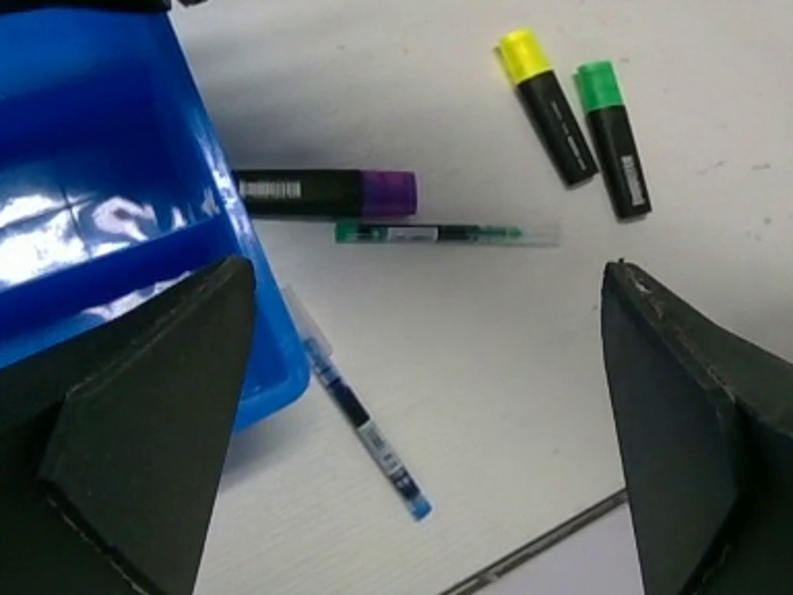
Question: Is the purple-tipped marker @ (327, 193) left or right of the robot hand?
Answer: The purple-tipped marker @ (327, 193) is positioned to the gripper's left.

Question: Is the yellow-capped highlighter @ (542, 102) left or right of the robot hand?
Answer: The yellow-capped highlighter @ (542, 102) is positioned to the gripper's right.

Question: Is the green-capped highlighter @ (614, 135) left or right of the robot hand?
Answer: The green-capped highlighter @ (614, 135) is positioned to the gripper's right.

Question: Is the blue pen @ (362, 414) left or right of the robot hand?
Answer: The blue pen @ (362, 414) is positioned to the gripper's left.

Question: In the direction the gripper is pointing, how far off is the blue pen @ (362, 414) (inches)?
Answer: The along-axis distance from the fingertips to the blue pen @ (362, 414) works out to 3.8 inches.

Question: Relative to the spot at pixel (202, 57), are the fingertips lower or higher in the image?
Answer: The fingertips are lower in the image.

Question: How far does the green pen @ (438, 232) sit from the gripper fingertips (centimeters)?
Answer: Measured at the fingertips, my distance to the green pen @ (438, 232) is 32.5 centimeters.

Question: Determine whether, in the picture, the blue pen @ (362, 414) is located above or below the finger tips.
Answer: In the picture, the blue pen @ (362, 414) is below the finger tips.

